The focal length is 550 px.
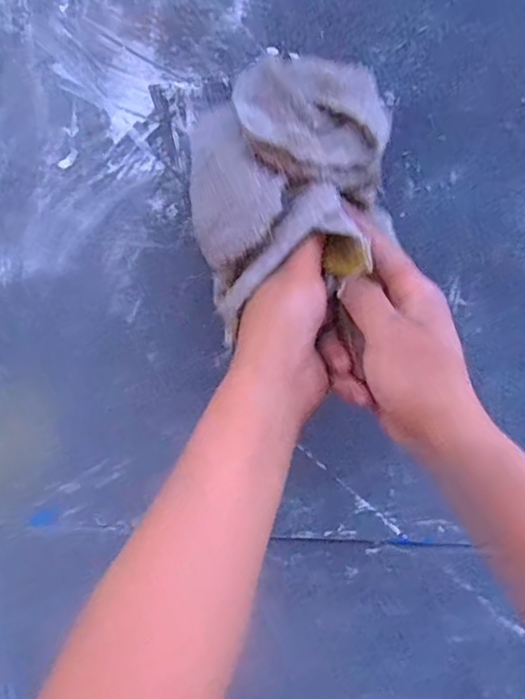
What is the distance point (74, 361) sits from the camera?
46.1cm

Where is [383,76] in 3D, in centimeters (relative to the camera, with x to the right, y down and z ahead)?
(8.5, -19.2, 38.4)

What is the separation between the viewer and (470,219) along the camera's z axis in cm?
43.3

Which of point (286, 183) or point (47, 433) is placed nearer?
point (286, 183)

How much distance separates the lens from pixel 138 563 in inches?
10.46

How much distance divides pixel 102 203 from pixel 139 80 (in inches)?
3.58

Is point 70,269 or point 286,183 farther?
point 70,269

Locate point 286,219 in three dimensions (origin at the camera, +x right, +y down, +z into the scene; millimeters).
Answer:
(14, -77, 322)

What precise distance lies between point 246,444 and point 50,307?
0.237 meters

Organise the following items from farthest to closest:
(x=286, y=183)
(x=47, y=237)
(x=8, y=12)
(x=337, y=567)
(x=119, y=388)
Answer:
(x=337, y=567), (x=119, y=388), (x=47, y=237), (x=8, y=12), (x=286, y=183)

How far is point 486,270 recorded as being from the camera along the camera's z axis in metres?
0.450

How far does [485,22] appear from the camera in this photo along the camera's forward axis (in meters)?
0.372

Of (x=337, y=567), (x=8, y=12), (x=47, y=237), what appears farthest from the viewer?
(x=337, y=567)

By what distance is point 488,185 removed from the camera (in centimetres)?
42.0

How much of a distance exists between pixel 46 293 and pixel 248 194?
0.685ft

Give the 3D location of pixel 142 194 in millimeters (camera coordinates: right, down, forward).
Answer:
(-90, -117, 411)

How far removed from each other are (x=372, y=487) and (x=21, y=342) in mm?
338

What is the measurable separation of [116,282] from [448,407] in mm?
272

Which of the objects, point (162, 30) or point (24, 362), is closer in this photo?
point (162, 30)

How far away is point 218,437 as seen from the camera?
0.286 m

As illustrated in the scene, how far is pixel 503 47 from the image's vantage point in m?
0.379

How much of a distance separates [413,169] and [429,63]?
7.2 cm

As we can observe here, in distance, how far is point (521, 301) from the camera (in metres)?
0.470
